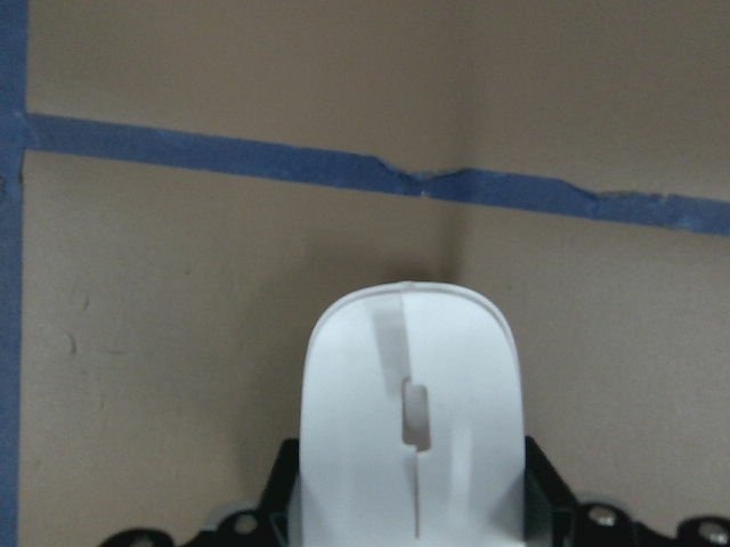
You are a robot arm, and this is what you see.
Question: What is the depth value of point 469,378? Round it. Spell it out.
Answer: Fourteen centimetres.

Question: What distance is point 276,79 from the camera at? Round it. Spell it out.
Answer: Fifteen centimetres.

Question: I'd like the distance from the camera to point 527,467. Round it. Spell it out.
Answer: Fourteen centimetres.

Question: What's the camera's distance to point 522,312? Round it. Spell it out.
Answer: Sixteen centimetres.

Question: Judge whether point 589,92 lies more than 6 centimetres away from the camera.
Answer: Yes.

